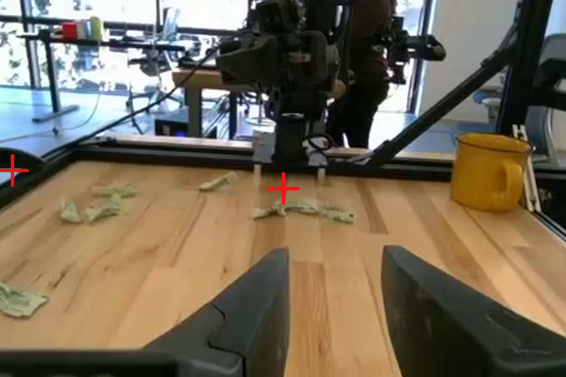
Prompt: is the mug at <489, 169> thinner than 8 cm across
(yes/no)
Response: no

